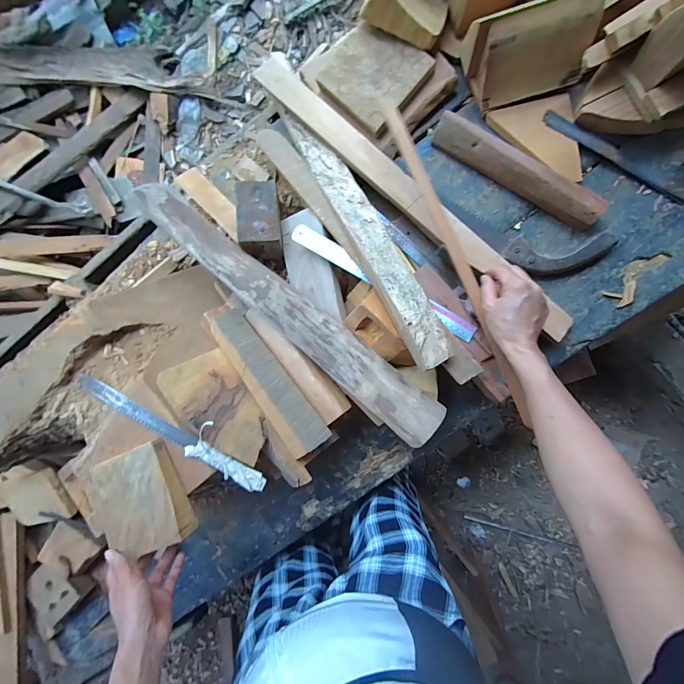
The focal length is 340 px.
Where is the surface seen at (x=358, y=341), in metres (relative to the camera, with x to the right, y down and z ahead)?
(0.025, -0.001, 0.526)

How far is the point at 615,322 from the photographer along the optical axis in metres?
0.55

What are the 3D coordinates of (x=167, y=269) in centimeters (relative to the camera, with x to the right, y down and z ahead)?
(-33.7, -14.0, 65.3)

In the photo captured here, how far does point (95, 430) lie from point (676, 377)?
1429 mm

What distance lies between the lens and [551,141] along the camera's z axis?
0.55m

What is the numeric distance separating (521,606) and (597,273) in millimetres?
1273

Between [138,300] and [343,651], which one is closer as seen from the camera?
[343,651]

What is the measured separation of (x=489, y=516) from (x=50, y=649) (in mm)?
1229

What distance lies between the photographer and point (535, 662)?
3.913ft

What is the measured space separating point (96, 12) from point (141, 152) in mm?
490

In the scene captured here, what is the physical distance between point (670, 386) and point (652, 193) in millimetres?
768

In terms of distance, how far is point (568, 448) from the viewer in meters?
0.35

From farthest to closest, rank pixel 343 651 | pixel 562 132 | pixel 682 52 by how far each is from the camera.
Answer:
pixel 562 132 > pixel 682 52 > pixel 343 651

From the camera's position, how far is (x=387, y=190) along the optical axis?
1.793 ft

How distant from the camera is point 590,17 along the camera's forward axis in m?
0.46

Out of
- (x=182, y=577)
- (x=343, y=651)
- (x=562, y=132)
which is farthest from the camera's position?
(x=182, y=577)

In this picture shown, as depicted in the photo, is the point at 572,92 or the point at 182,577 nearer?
the point at 572,92

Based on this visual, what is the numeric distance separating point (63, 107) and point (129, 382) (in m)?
1.37

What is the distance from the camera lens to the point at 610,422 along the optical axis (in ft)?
3.71

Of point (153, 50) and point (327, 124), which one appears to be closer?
point (327, 124)

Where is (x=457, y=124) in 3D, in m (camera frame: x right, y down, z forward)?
(0.182, -0.345, 0.540)

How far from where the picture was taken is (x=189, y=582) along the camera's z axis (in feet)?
2.19

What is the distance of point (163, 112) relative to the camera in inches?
46.92
